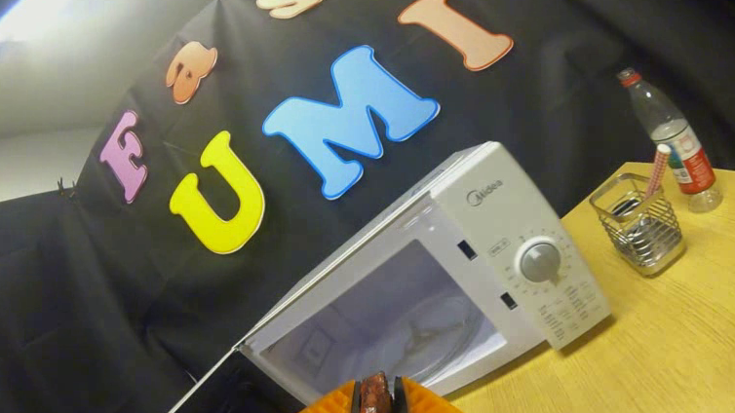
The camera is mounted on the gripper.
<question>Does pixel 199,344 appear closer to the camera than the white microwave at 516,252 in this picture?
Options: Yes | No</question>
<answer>No</answer>
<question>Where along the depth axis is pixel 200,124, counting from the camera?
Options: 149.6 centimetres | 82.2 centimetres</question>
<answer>82.2 centimetres</answer>
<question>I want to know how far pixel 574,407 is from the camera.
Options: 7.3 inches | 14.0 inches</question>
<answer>7.3 inches</answer>
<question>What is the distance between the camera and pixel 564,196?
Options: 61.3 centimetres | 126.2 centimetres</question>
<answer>61.3 centimetres</answer>
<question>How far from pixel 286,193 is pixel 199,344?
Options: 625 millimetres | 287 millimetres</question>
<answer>625 millimetres</answer>
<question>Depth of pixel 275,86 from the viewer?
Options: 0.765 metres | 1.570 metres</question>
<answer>0.765 metres</answer>
